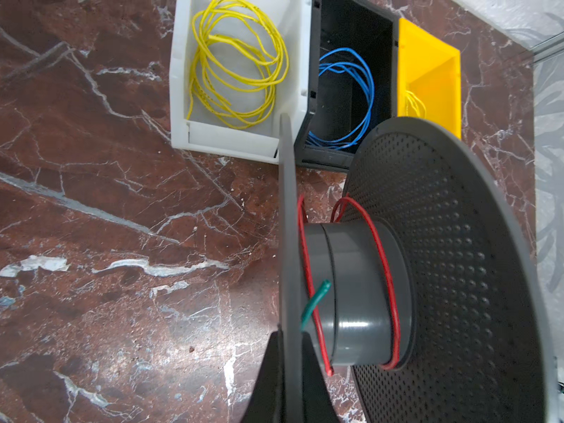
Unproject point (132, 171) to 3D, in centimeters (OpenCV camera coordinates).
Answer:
(-15.1, -3.8, 24.8)

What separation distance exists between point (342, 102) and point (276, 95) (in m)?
0.11

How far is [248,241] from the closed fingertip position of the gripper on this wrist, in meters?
0.20

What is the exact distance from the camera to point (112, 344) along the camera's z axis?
0.24 meters

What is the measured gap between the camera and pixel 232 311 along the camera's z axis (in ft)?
0.92

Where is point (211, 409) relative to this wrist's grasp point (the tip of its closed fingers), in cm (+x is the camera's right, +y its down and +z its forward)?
(-8.1, 15.6, 17.4)

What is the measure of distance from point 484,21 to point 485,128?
0.22 m

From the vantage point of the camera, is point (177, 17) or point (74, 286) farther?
point (74, 286)

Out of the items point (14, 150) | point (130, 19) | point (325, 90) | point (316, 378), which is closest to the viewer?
point (316, 378)

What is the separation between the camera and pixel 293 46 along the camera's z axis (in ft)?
0.82

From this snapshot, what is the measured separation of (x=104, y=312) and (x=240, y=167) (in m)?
0.19

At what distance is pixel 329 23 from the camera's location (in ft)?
0.95

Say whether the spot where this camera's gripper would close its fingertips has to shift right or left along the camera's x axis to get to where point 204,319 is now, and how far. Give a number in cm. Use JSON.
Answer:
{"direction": "left", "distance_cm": 8.9}

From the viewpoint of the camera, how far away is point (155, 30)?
0.852ft

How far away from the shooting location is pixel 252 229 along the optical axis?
29.1cm

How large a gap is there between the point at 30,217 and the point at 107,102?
119mm

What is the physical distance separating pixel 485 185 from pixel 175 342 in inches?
11.41

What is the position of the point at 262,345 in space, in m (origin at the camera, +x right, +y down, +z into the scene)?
(-0.023, 0.153, 0.291)

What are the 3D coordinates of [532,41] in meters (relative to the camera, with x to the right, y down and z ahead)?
(0.633, -0.400, 0.567)

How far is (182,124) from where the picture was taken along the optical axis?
0.22m

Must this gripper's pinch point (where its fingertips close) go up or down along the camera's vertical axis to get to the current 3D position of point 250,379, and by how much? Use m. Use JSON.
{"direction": "down", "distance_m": 0.135}

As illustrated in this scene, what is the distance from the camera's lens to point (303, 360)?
0.252ft

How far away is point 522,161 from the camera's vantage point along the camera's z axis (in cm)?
53.1

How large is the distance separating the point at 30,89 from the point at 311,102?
255mm

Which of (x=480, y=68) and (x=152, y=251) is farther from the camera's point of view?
(x=480, y=68)

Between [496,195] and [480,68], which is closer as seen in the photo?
[496,195]

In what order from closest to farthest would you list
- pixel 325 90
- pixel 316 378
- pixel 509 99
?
pixel 316 378
pixel 325 90
pixel 509 99
